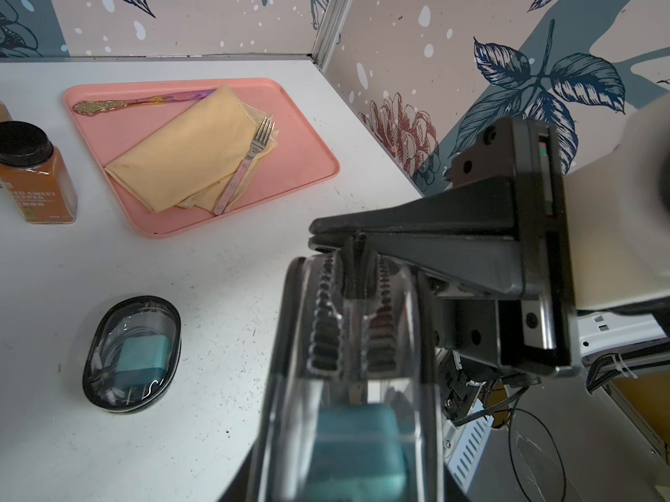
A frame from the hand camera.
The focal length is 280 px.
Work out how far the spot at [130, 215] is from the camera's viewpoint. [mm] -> 375
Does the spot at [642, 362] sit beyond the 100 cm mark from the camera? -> no
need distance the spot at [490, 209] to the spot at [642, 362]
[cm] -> 74.9
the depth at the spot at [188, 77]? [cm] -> 53.7
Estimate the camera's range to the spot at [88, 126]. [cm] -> 40.8
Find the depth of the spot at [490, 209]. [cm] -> 10.8
